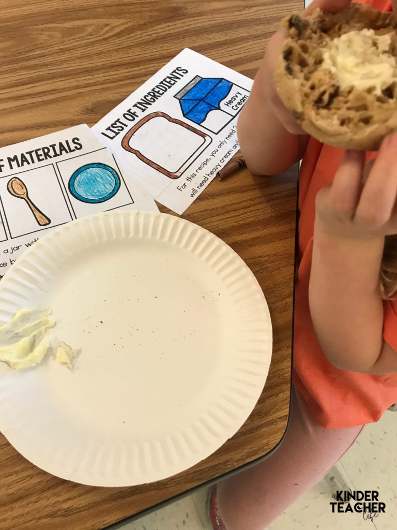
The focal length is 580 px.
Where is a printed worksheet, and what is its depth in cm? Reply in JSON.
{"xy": [178, 128], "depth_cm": 51.8}
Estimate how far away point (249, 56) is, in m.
0.563
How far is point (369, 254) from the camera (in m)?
0.393
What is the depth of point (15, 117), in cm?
51.4
